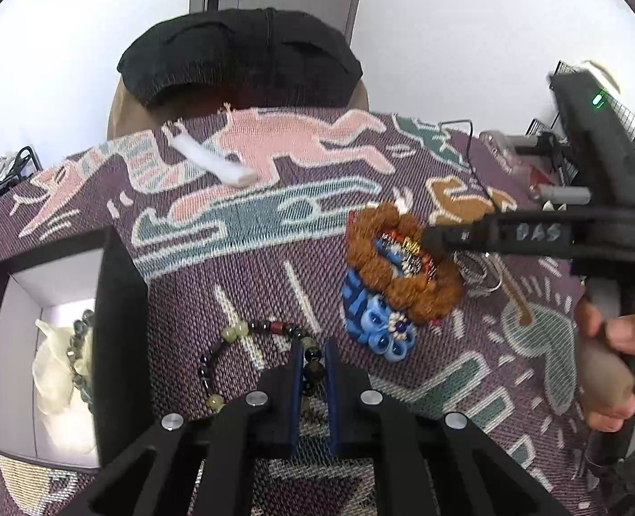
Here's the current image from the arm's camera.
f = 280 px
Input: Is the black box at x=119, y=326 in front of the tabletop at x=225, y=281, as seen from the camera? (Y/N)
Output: Y
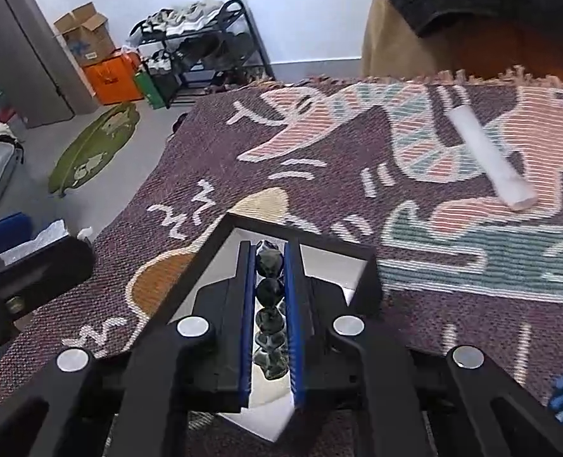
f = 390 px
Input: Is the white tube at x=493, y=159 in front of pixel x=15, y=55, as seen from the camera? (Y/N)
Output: Y
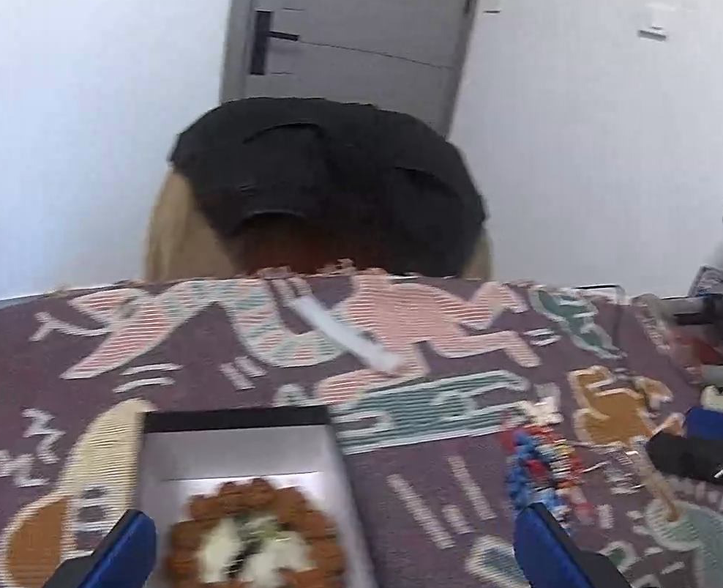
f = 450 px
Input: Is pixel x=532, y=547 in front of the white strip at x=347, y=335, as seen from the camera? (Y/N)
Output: Y
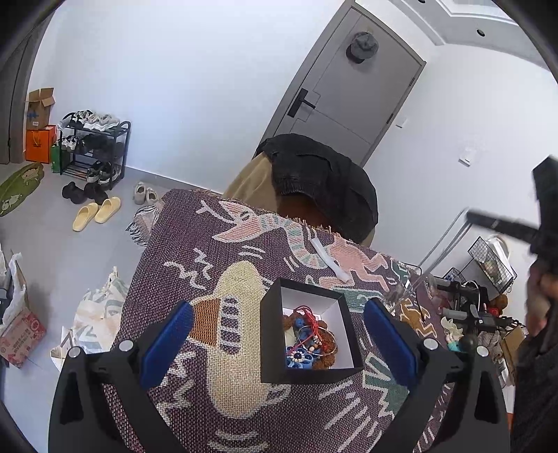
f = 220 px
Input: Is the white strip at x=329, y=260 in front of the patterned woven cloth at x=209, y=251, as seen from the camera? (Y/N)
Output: N
